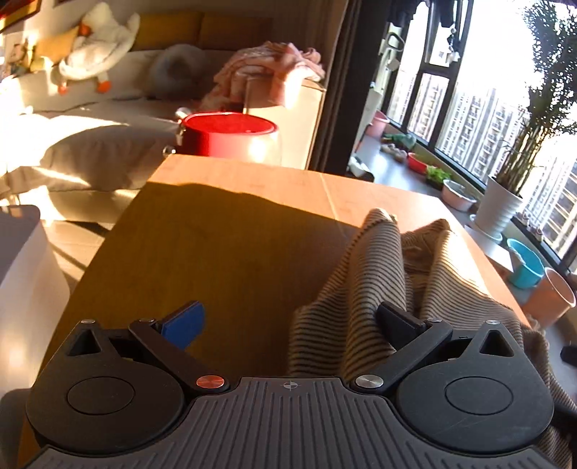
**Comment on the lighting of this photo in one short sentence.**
Bright daylight comes in through the window on the right, leaving the near part of the table in shadow.

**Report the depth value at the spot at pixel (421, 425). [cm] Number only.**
4.3

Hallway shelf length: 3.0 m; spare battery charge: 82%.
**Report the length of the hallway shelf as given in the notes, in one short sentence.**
The hallway shelf is 3.0 m long.

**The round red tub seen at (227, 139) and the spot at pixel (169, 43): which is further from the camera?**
spot at pixel (169, 43)

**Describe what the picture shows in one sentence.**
A dark two-fingered gripper is at a striped cloth on a wooden table, with a sofa, a red tub and a window ledge of potted plants in the background.

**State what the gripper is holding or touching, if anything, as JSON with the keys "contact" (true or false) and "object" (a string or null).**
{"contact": true, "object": "striped cloth"}

